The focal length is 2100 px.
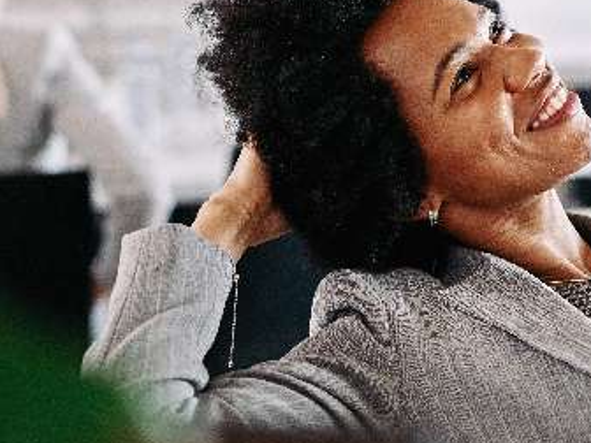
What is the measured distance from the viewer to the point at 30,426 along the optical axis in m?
0.26

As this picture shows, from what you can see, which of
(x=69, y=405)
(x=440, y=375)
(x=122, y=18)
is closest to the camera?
(x=69, y=405)

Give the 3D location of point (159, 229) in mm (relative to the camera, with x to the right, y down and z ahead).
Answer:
(-107, 6, 1676)

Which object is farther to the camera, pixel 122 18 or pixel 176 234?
pixel 122 18

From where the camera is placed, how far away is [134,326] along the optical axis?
163cm

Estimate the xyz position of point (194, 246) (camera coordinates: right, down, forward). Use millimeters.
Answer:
(-79, 20, 1662)

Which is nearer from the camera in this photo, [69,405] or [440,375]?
[69,405]

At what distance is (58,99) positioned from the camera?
3836 mm

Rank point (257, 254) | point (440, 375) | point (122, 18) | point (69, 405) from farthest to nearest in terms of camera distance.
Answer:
point (122, 18), point (257, 254), point (440, 375), point (69, 405)

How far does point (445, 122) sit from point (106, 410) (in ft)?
4.92

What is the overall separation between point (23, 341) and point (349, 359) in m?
1.38

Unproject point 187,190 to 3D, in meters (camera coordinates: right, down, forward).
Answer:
(-0.23, -0.06, 4.44)

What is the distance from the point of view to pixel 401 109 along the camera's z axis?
1764mm

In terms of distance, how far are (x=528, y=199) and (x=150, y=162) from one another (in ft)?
7.13

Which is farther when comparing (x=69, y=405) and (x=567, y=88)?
(x=567, y=88)

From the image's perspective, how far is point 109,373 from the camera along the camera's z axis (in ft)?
0.94

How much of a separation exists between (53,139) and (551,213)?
2.25 m

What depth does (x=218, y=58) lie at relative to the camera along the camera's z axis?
178cm

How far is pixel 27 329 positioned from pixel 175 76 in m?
5.50

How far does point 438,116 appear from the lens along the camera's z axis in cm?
176

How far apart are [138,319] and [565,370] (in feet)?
1.10

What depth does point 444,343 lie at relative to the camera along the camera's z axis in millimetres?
1647

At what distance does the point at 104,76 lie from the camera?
6.52 metres
